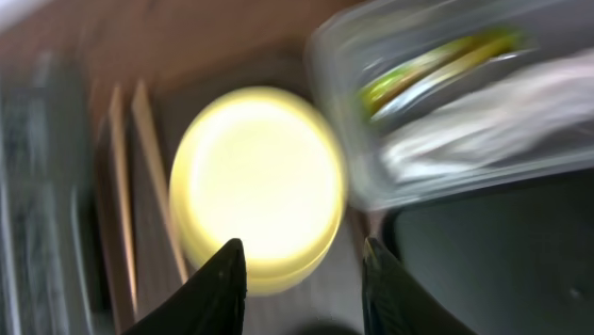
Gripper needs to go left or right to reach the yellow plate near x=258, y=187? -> left
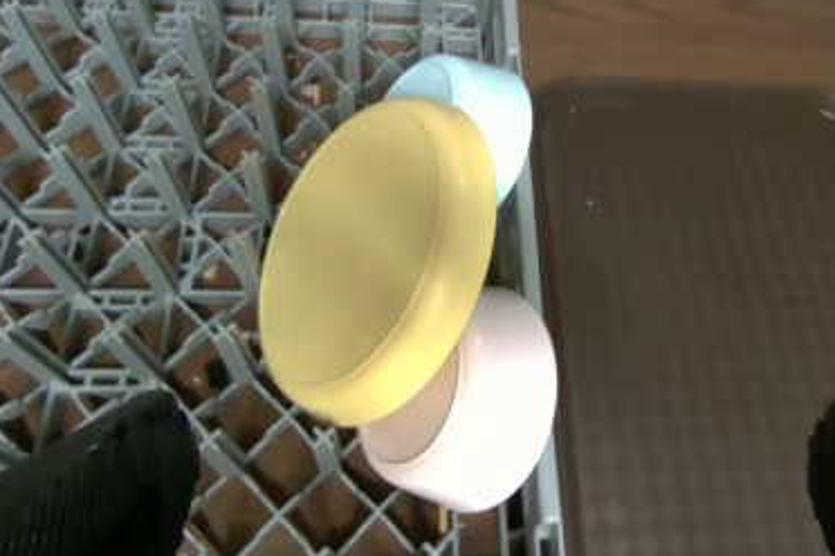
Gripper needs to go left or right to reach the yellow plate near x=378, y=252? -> left
